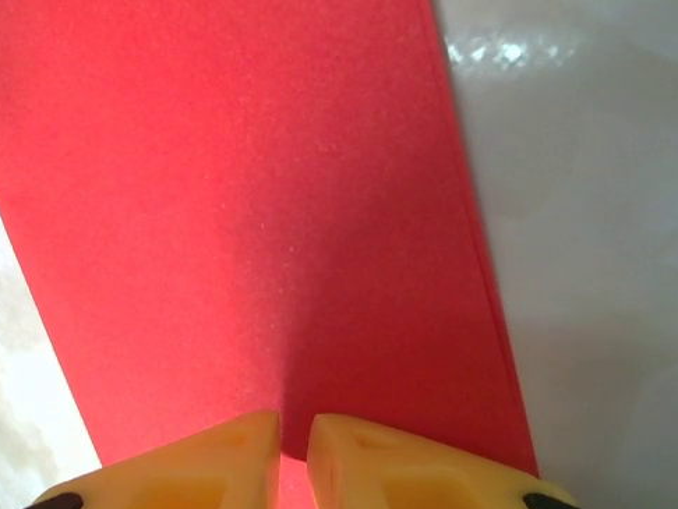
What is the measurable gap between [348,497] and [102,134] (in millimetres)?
66

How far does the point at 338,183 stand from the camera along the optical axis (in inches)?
2.81

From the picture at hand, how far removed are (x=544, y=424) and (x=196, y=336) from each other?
5.6cm

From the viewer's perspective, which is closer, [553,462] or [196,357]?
[553,462]

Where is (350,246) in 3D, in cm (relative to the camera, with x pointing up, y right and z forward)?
(0.1, 0.1, 7.4)

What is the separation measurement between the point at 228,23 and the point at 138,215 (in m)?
0.037

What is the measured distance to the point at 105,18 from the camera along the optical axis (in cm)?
7.8

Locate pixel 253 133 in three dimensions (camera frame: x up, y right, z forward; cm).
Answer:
(1.7, -1.2, 7.4)

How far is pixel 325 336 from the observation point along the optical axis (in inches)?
3.20

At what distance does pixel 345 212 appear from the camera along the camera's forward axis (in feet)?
0.237

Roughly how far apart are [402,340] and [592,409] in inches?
0.94

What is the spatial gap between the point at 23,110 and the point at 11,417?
89 millimetres

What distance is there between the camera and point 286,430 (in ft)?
0.302

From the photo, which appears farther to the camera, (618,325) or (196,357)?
(196,357)

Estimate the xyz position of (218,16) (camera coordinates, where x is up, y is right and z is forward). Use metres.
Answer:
(0.031, -0.016, 0.070)

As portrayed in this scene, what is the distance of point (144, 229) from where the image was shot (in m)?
0.091

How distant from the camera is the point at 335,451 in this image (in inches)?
3.00

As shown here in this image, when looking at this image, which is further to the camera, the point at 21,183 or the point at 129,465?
the point at 21,183

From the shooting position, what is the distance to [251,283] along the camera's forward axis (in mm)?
84

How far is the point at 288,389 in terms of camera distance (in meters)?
0.089
